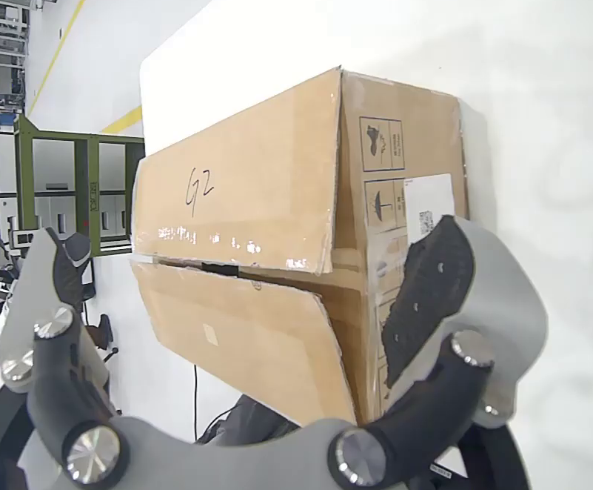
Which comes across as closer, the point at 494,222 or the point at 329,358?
the point at 329,358

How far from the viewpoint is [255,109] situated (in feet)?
0.823

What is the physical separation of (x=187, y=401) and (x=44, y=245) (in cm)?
226.9

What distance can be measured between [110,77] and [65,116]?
4.345 ft

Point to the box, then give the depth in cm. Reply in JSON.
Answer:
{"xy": [240, 183], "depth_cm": 26.4}

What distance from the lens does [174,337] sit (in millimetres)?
389

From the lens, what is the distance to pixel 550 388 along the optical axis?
0.303 metres

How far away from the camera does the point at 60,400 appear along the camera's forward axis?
0.062 m

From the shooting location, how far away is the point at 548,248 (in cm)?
28.7

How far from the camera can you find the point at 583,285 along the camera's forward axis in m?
0.276

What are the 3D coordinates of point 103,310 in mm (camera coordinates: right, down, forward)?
(-1821, 633, 3129)

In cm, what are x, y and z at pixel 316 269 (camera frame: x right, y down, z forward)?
(0.9, 1.4, 20.2)

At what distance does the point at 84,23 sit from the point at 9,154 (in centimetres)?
214.3

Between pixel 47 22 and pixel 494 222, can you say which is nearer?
pixel 494 222

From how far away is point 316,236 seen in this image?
0.676 feet

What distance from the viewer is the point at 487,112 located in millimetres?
296

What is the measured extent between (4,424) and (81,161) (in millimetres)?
1965
